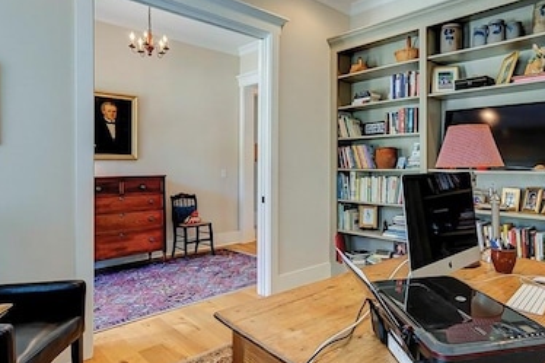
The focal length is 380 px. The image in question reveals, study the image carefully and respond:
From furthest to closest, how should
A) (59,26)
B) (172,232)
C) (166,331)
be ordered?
(172,232)
(166,331)
(59,26)

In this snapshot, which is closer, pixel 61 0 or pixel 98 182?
pixel 61 0

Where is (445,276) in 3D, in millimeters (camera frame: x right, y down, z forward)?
(599, 326, 1218)

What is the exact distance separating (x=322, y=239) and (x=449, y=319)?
288cm

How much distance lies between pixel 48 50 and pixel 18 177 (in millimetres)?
705

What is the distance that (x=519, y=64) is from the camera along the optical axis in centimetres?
243

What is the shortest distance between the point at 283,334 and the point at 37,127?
1906 millimetres

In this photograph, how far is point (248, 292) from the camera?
3.53m

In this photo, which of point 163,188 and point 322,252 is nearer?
point 322,252

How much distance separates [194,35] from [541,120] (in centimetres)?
392

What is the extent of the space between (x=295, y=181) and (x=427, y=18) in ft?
5.78

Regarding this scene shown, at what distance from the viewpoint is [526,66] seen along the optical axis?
2.36 meters

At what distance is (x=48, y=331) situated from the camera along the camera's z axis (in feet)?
5.97

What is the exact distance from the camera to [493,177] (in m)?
2.61

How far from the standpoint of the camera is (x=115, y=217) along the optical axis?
4.31 metres

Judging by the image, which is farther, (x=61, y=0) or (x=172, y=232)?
(x=172, y=232)

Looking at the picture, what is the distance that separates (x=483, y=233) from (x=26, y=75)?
2935 millimetres

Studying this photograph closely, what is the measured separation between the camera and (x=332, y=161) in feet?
12.0

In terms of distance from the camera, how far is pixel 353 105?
350cm

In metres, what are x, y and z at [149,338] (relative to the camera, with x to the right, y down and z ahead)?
(-0.78, 1.04, 2.72)

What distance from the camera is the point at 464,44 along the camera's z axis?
271 centimetres

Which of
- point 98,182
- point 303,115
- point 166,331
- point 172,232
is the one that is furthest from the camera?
point 172,232

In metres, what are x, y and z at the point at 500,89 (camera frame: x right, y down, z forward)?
(1.67, -0.67, 2.48)
